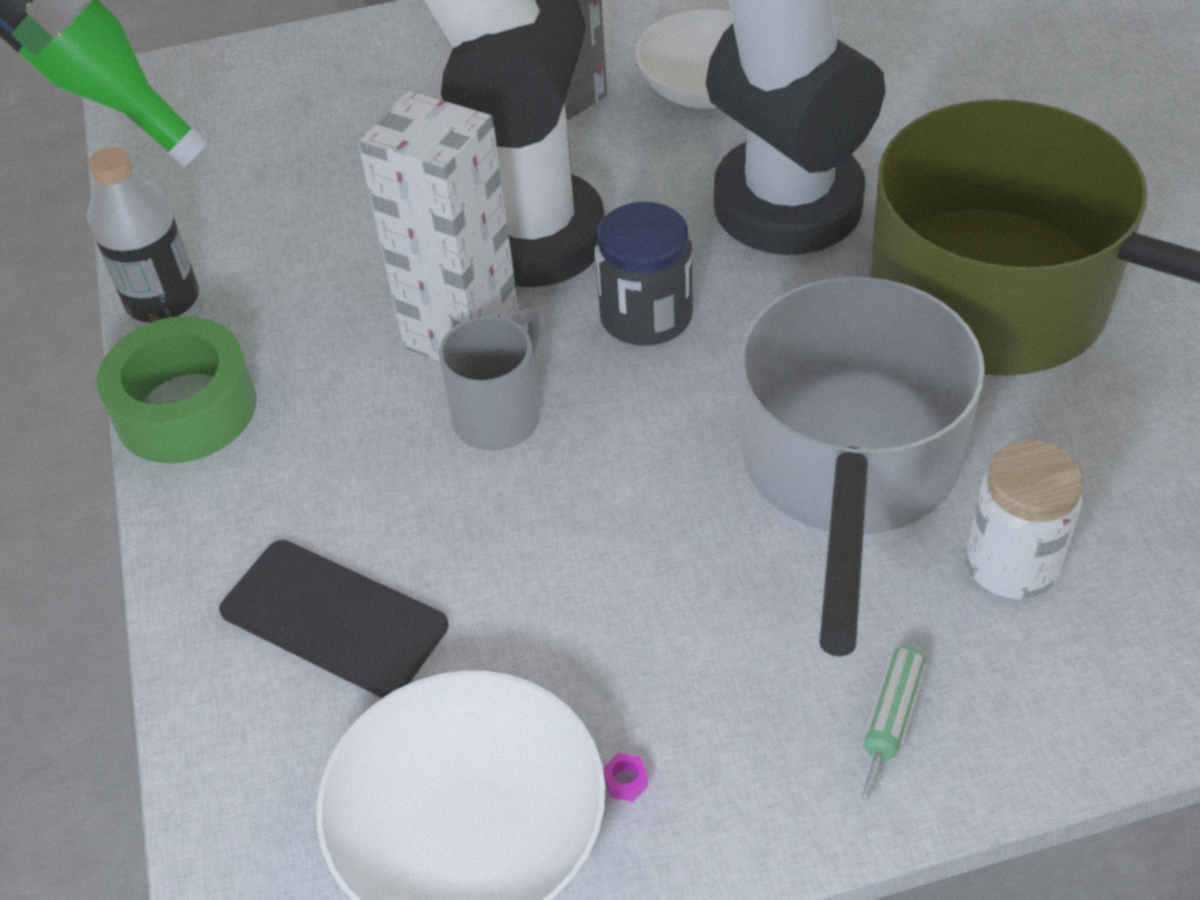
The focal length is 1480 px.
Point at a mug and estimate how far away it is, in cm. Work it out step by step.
Pixel: (497, 400)
Endpoints: (485, 316), (507, 448)
Apparent size = √((507 - 485)² + (448 - 316)²) = 134 px
Actual size ≈ 10.1 cm
Distance = focal length × actual size / apparent size = 1480 × 10.1 / 134 = 111.6 cm
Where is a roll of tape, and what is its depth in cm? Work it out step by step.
Pixel: (163, 363)
Endpoints: (108, 414), (246, 365)
Apparent size = √((246 - 108)² + (414 - 365)²) = 146 px
Actual size ≈ 10.8 cm
Distance = focal length × actual size / apparent size = 1480 × 10.8 / 146 = 109.5 cm
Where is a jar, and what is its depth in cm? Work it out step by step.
Pixel: (644, 273)
Endpoints: (641, 201), (646, 345)
Apparent size = √((646 - 641)² + (345 - 201)²) = 144 px
Actual size ≈ 11.3 cm
Distance = focal length × actual size / apparent size = 1480 × 11.3 / 144 = 116.1 cm
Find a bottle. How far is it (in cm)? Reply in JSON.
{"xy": [104, 73], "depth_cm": 118.3}
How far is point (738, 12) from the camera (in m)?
1.101
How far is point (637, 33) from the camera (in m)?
1.470
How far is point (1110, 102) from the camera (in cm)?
136.1
